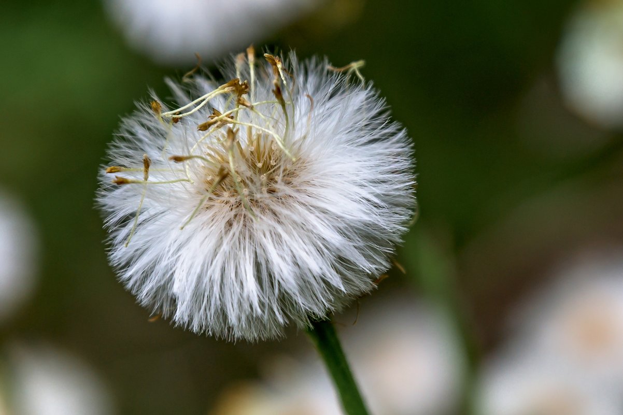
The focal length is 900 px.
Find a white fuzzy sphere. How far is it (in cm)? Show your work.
Location: (258, 199)
Endpoints: (111, 254), (410, 144)
Size in pixels = sqrt((410 - 111)^2 + (254 - 144)^2) = 319 px
Real size ≈ 3.0 cm
Depth = focal length * real size / size in pixels = 900 * 3.0 / 319 = 8.5 cm
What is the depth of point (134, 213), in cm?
8.8
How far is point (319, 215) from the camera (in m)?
0.08
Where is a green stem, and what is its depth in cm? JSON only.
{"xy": [337, 366], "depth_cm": 8.3}
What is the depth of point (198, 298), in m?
0.08
